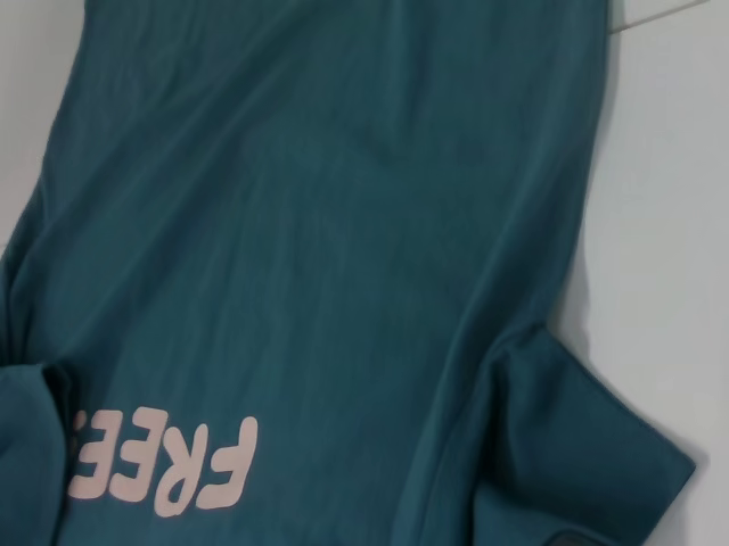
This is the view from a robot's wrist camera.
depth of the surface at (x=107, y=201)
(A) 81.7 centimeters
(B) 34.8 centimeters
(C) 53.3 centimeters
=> C
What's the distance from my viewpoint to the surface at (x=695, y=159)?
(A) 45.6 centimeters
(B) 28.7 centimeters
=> B
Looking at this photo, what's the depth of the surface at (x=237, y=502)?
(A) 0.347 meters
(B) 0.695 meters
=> A
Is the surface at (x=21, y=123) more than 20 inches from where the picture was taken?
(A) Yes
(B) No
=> A
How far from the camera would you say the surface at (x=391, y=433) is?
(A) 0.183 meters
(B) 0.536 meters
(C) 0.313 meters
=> C
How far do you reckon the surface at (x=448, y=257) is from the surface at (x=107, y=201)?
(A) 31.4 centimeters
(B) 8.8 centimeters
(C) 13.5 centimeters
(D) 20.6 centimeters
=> A
